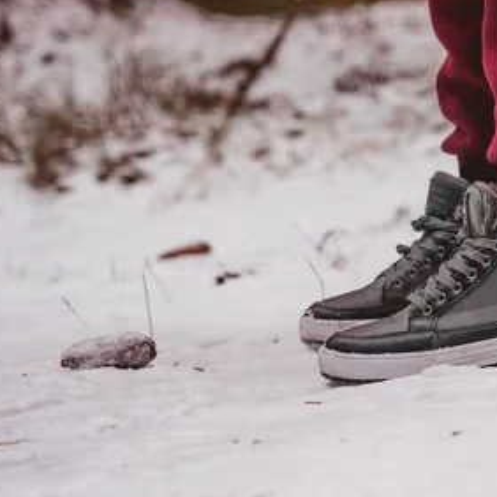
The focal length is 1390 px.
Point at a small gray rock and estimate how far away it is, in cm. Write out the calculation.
Pixel: (111, 353)
Edge pixels: (62, 356), (155, 348)
Size in pixels = √((155 - 62)² + (356 - 348)²) = 93 px
True size ≈ 9.2 cm
Distance from the camera = focal length × true size / size in pixels = 1390 × 9.2 / 93 = 137.5 cm
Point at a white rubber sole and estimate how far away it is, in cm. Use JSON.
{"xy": [494, 349], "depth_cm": 123.6}
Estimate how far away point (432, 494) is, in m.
0.949
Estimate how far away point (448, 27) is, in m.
1.383
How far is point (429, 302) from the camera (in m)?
1.252
